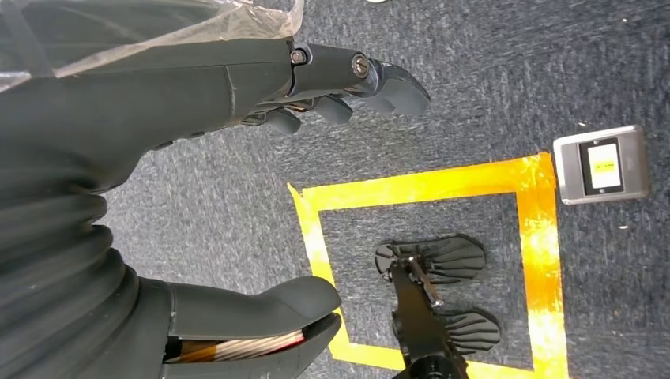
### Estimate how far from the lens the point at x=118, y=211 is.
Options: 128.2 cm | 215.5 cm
128.2 cm

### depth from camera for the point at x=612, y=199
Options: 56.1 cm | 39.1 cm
56.1 cm

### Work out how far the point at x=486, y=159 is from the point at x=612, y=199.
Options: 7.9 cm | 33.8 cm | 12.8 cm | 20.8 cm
20.8 cm

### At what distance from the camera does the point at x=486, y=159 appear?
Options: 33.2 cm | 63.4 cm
63.4 cm

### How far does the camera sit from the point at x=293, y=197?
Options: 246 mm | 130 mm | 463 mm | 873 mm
873 mm

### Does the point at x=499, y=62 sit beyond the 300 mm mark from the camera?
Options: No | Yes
Yes

